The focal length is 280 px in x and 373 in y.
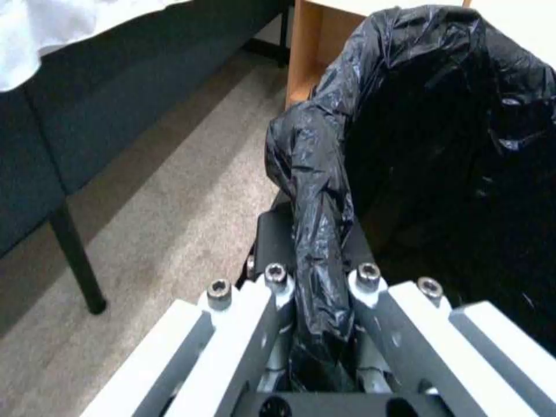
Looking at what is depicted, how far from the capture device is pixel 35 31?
0.225m

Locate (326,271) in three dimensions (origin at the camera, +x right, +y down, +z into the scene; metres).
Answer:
(0.015, 0.014, 0.085)

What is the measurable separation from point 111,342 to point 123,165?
382 mm

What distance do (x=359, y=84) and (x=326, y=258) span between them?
78 millimetres

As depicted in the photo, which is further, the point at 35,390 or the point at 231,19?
the point at 231,19

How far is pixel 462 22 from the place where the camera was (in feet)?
0.495

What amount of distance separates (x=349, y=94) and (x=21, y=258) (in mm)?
656

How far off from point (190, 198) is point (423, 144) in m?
0.579

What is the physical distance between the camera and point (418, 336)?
0.066 metres

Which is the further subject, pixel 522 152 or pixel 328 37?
pixel 328 37

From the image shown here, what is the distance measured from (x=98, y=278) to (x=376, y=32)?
1.846 ft

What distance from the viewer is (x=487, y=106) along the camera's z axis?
0.537 feet

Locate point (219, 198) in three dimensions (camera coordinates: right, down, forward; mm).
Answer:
(-141, -17, 682)

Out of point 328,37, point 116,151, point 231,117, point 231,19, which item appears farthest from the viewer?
point 328,37

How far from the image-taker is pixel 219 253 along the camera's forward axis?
22.99 inches

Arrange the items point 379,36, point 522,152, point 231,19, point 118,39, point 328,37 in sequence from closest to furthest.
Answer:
point 379,36, point 522,152, point 118,39, point 231,19, point 328,37

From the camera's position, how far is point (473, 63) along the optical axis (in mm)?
153

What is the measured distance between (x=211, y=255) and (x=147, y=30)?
32.1 centimetres

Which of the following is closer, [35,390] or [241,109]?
[35,390]

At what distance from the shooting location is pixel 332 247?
8.9cm

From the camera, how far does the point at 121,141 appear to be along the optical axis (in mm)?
426

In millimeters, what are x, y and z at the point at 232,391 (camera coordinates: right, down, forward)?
(-10, 30, 61)

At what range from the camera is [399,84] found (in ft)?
0.506
